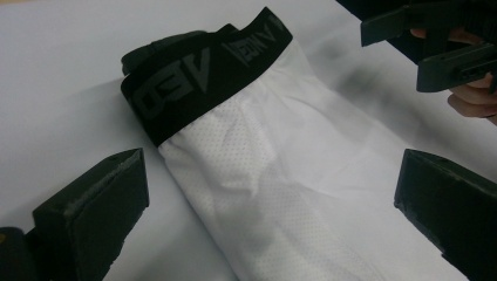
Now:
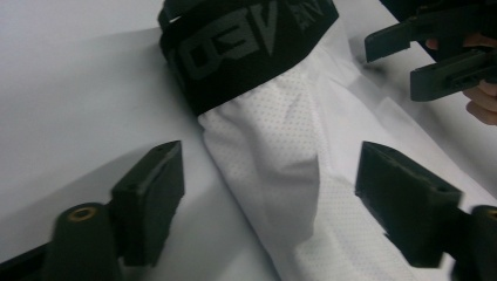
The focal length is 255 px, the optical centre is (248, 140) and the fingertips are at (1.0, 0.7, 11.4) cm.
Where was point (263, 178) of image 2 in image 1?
[214, 192]
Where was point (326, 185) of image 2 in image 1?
[276, 192]
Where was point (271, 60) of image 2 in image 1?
[205, 96]
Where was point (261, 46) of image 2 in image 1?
[196, 87]
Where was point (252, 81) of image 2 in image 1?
[191, 115]
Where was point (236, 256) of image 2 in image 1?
[197, 260]
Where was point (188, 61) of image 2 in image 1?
[141, 106]
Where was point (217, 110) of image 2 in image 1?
[169, 141]
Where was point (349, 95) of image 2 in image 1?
[307, 108]
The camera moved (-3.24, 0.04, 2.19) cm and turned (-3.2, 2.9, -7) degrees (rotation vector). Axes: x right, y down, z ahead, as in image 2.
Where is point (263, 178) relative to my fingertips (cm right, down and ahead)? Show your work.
In image 1: (214, 192)
Lens distortion: small
Corrected for the turn = (214, 192) rotated by (3.2, -2.9, 7) degrees = (196, 172)
Parallax in x = 196 - 263 = -67 px
Pixels from centre = 196 - 248 = -52 px
Depth = (focal length · move right - pixels from centre · move ahead) / parallax = (255 · (-3.24) - (-52) · 2.19) / (-67) = (-826.2 - (-113.88)) / (-67) = -712.32 / (-67) = 10.6 cm
Right of the camera = (x - centre x) · depth / focal length = (263 - 248) · 10.6 / 255 = 0.6 cm
Down from the camera = (y - centre y) · depth / focal length = (178 - 140) · 10.6 / 255 = 1.6 cm
From the fingertips = (right, down, depth) - fingertips = (0.6, 1.6, 10.6) - (1.0, 0.7, 11.4) = (-0.4, 0.9, -0.8) cm
Would closing now pinch that exact spot? yes
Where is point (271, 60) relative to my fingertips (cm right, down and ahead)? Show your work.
In image 1: (205, 96)
Lens distortion: small
Corrected for the turn = (205, 96) rotated by (3.2, -2.9, 7) degrees = (198, 75)
Parallax in x = 198 - 271 = -73 px
Pixels from centre = 198 - 248 = -50 px
Depth = (focal length · move right - pixels from centre · move ahead) / parallax = (255 · (-3.24) - (-50) · 2.19) / (-73) = (-826.2 - (-109.5)) / (-73) = -716.7 / (-73) = 9.8 cm
Right of the camera = (x - centre x) · depth / focal length = (271 - 248) · 9.8 / 255 = 0.9 cm
Down from the camera = (y - centre y) · depth / focal length = (60 - 140) · 9.8 / 255 = -3.1 cm
From the fingertips = (right, down, depth) - fingertips = (0.9, -3.1, 9.8) - (1.0, 0.7, 11.4) = (-0.1, -3.8, -1.6) cm
Would closing now pinch that exact spot? no
